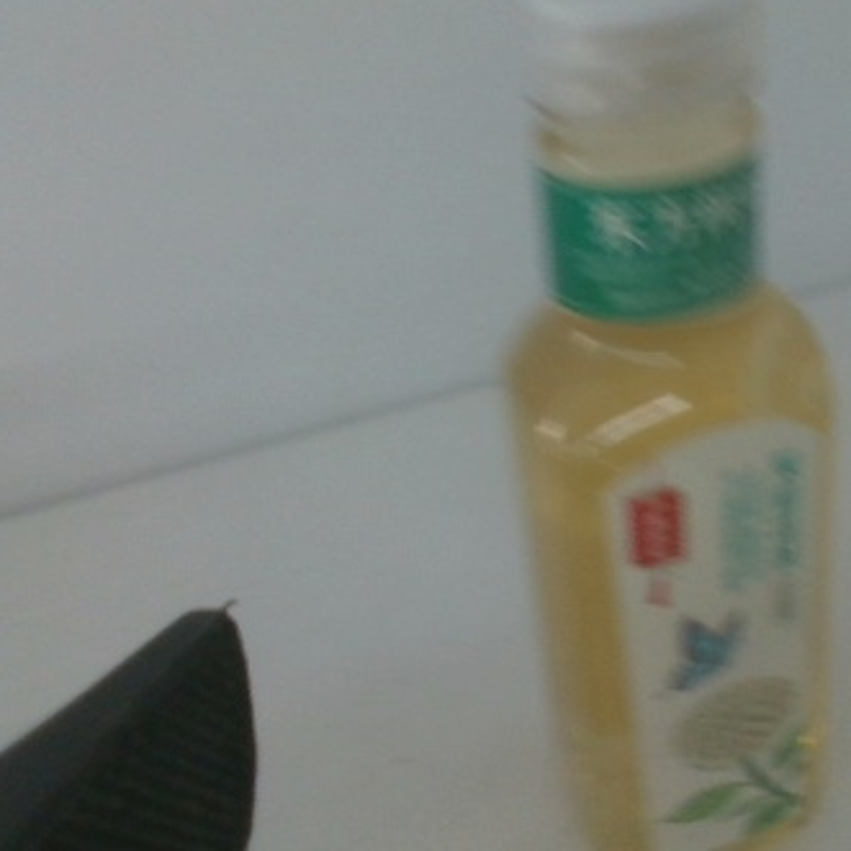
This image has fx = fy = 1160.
Input: Is the yellow tea bottle near (669, 386) found on the right side of the jaws from the camera's view?
Output: Yes.
Input: Give the depth of the yellow tea bottle near (669, 386) relative to the camera. [cm]
Output: 20.1 centimeters.
